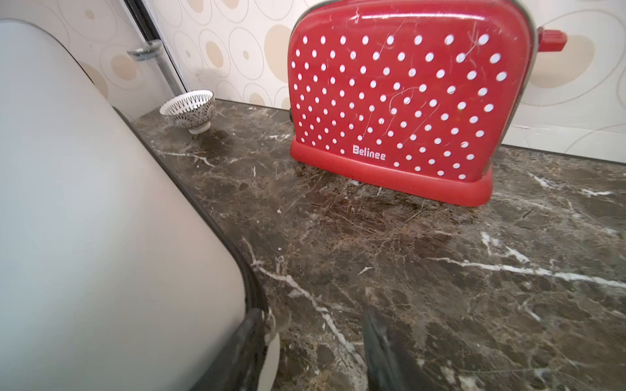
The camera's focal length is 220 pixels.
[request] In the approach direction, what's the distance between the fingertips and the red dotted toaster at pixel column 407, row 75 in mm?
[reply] 172
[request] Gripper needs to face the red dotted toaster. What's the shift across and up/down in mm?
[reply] 89 right, 89 up
